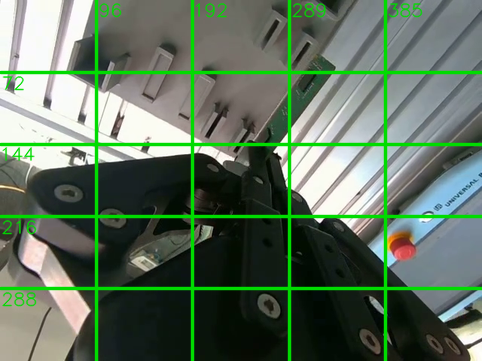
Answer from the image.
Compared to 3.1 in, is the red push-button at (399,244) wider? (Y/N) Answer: N
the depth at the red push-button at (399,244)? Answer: The camera's distance to the red push-button at (399,244) comes out to 14.9 in.
